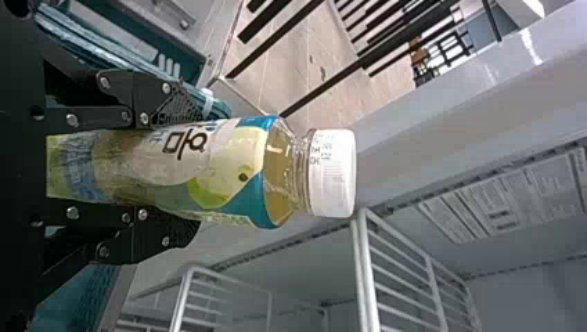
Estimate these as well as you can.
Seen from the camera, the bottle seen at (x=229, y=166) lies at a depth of 13.0 cm.
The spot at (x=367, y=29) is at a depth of 306.0 cm.
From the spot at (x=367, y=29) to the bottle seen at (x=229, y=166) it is 332.2 cm.
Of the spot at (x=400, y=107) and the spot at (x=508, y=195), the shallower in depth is the spot at (x=400, y=107).
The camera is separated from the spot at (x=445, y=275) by 45.1 cm.
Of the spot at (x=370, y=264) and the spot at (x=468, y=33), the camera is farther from the spot at (x=468, y=33).
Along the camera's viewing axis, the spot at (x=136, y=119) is 13.8 cm out.
